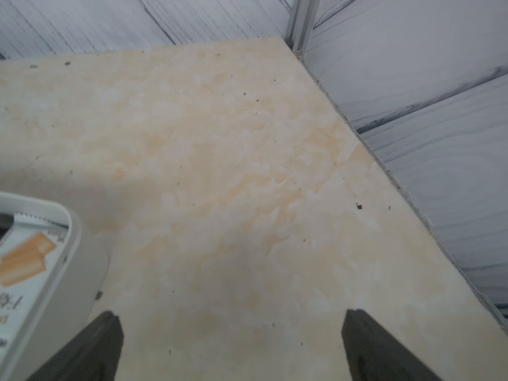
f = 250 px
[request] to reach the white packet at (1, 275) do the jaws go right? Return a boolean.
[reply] False
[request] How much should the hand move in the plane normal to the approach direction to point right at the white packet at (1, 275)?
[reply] Left by 5.3 inches / down by 1.0 inches.
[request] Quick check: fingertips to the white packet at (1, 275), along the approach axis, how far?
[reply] 1.5 inches.
